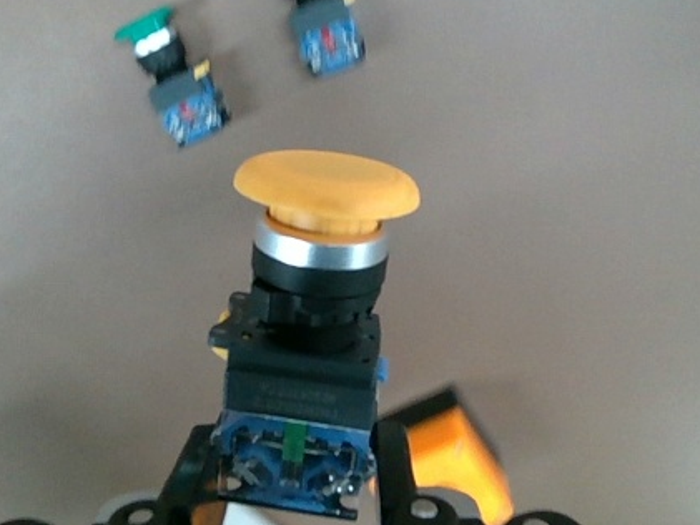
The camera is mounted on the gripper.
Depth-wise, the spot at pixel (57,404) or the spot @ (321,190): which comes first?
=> The spot @ (321,190).
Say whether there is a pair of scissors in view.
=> No, there are no scissors in view.
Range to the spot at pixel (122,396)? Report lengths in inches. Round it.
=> 20 inches.
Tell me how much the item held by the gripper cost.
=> Can't tell from the photo.
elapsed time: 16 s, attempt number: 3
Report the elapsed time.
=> 16 s
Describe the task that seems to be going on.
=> A gripper seems to be picking up or handling push-button switches on a plain surface.
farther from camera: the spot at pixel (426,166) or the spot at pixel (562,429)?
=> The spot at pixel (562,429).
